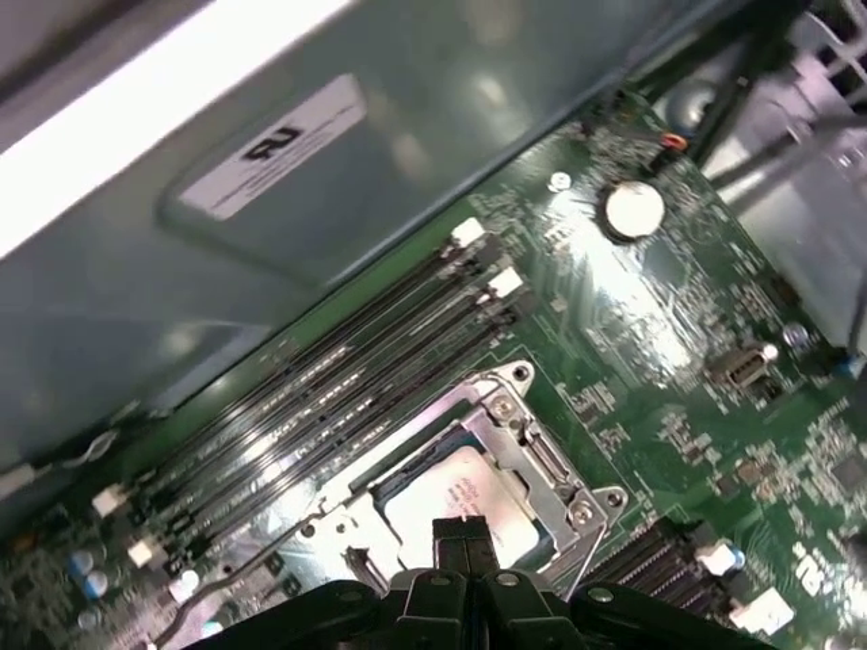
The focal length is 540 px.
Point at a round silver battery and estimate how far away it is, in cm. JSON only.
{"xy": [633, 206], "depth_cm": 18.7}
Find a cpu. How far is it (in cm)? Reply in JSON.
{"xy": [468, 492], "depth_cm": 18.3}
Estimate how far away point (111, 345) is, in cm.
11.1
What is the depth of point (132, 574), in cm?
19.1
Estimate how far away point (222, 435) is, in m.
0.19
